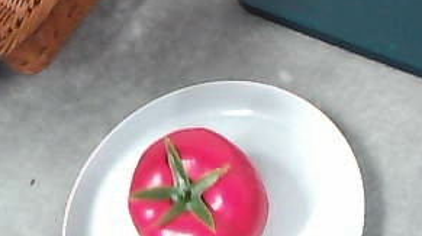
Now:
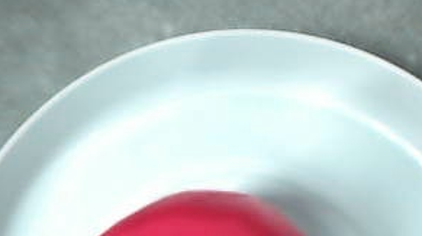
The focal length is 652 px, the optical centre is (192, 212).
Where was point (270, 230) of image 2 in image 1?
[210, 136]
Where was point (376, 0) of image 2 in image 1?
[254, 69]
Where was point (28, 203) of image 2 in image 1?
[101, 191]
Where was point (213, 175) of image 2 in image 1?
hidden
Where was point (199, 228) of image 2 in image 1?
[180, 137]
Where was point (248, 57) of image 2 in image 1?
[198, 100]
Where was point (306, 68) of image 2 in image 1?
[225, 99]
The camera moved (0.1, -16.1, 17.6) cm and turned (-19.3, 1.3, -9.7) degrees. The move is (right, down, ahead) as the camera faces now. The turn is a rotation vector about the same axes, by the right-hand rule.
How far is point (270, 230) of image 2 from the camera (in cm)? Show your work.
In image 1: (210, 136)
Lens distortion: small
Corrected for the turn = (210, 136) rotated by (19.3, -1.3, 9.7) degrees = (230, -101)
Shift in y = -101 − 230 = -331 px
Pixels from centre = -101 − 212 = -313 px
Depth = (focal length × move down − pixels from centre × move ahead) ÷ shift = (652 × (-16.1) − (-313) × 17.6) ÷ (-331) = (-10497.2 − (-5508.8)) ÷ (-331) = -4988.4 ÷ (-331) = 15.1 cm
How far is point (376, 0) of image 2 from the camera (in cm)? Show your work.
In image 1: (254, 69)
Lens distortion: small
Corrected for the turn = (254, 69) rotated by (19.3, -1.3, 9.7) degrees = (294, -174)
Shift in y = -174 − 0 = -174 px
Pixels from centre = -174 − 212 = -386 px
Depth = (focal length × move down − pixels from centre × move ahead) ÷ shift = (652 × (-16.1) − (-386) × 17.6) ÷ (-174) = (-10497.2 − (-6793.6)) ÷ (-174) = -3703.6 ÷ (-174) = 21.3 cm
